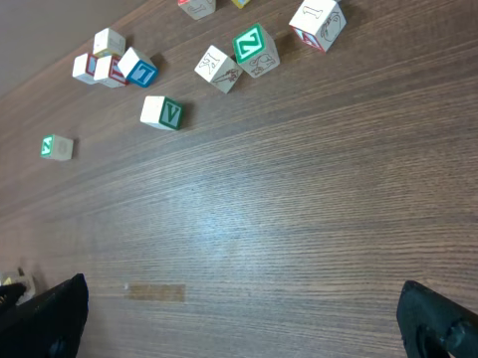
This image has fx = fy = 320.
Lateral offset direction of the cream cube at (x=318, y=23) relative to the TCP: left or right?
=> The lateral correction needed for the cream cube at (x=318, y=23) is to the right.
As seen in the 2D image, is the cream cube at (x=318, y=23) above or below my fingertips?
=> In the 2D image, the cream cube at (x=318, y=23) is above the fingertips.
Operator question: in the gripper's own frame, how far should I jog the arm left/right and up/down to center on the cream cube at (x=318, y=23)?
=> To line the gripper up with the cream cube at (x=318, y=23) in its own frame, it should move 5.8 centimeters to the right and 7.7 centimeters up.
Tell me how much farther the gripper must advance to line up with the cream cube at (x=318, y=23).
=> The forward offset of the cream cube at (x=318, y=23) from the gripper's fingertips along the gripper's axis is 21.2 centimeters.
